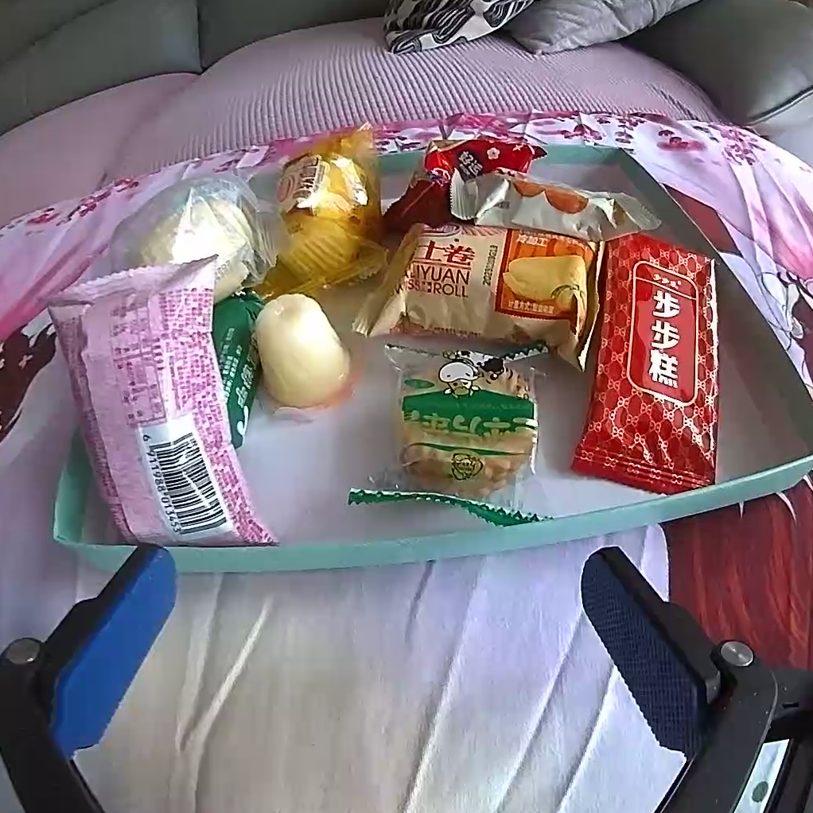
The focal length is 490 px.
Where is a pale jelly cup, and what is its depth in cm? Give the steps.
Position in the image: (301, 352)
Opposite edges: (292, 294), (313, 410)
Apparent size = sqrt((313 - 292)**2 + (410 - 294)**2) = 118 px
True size ~ 4.6 cm
Depth = focal length * true size / apparent size = 490 * 4.6 / 118 = 19.1 cm
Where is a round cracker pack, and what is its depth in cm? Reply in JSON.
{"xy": [464, 428], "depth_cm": 15.6}
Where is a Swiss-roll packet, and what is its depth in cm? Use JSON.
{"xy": [486, 288], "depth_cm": 17.3}
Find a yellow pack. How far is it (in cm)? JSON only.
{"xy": [327, 216], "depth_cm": 21.1}
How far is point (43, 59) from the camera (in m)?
0.681
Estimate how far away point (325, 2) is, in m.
0.680
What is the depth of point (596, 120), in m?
0.338
